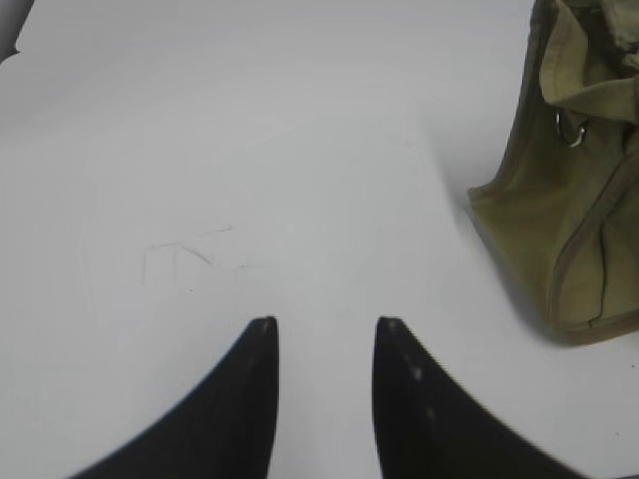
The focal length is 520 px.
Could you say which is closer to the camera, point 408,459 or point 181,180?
point 408,459

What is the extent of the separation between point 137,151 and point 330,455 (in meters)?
0.33

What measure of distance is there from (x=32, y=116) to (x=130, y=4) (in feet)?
0.81

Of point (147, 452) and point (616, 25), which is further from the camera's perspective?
point (616, 25)

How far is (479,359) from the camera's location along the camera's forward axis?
1.120 ft

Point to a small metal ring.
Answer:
[571,128]

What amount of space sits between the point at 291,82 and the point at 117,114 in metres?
0.18

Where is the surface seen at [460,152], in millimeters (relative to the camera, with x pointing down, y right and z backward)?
(-79, 129, -476)

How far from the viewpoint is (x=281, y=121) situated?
511 mm

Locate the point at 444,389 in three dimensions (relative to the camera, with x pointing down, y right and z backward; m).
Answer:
(0.025, 0.021, -0.088)

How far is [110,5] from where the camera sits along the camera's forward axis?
68.1 cm

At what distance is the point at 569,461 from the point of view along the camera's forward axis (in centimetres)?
30.0

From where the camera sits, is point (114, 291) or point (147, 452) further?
point (114, 291)

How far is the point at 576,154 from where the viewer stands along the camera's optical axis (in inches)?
12.48

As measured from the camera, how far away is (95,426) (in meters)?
0.32

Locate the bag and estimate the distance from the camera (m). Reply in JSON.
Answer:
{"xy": [569, 213], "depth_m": 0.315}

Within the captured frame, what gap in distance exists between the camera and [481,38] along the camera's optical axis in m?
0.61

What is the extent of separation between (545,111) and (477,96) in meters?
0.23

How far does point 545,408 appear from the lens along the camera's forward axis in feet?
1.05
